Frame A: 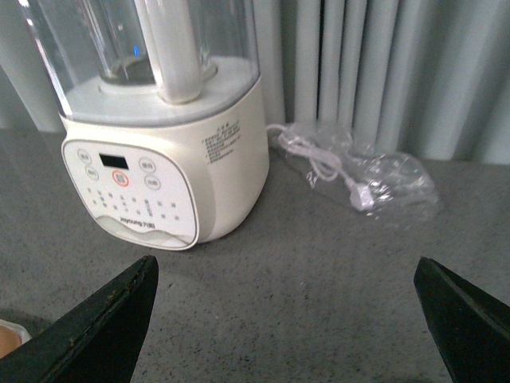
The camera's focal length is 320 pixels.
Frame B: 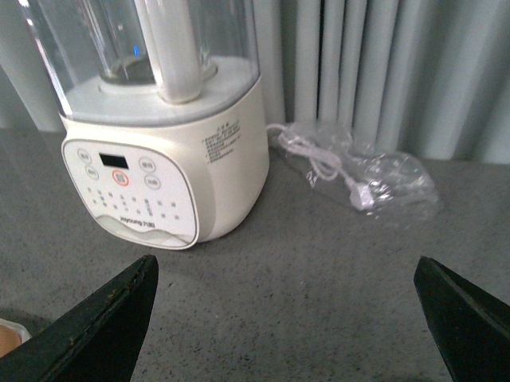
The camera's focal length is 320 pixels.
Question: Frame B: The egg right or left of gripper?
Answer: left

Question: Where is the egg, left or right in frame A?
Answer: left

